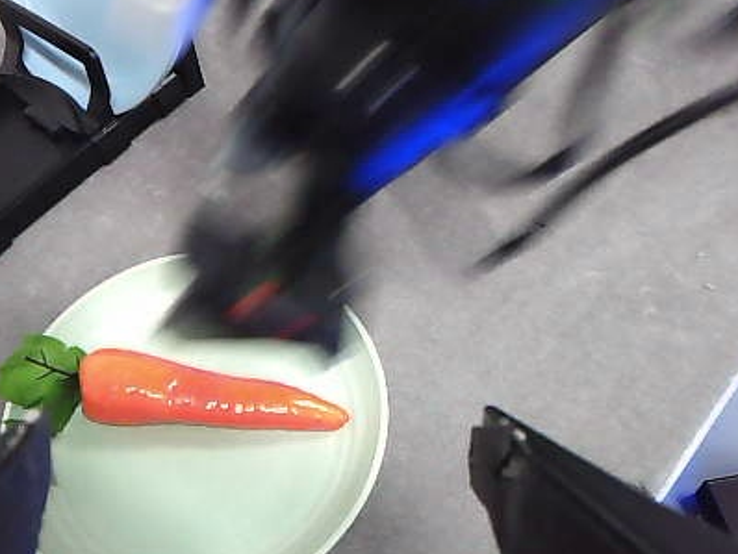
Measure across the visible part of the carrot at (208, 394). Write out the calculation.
Real span ~ 13.0 cm
Opposite edges: (82, 384), (334, 404)
Apparent span = sqrt((334 - 82)**2 + (404 - 384)**2) = 253 px
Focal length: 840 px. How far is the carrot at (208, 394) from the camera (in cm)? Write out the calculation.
Distance = focal length * real span / apparent span = 840 * 13.0 / 253 = 43.2 cm
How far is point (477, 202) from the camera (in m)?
0.510
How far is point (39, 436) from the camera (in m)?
0.125
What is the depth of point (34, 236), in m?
0.543
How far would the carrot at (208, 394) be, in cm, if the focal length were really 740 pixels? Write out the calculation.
Distance = focal length * real span / apparent span = 740 * 13.0 / 253 = 38.0 cm
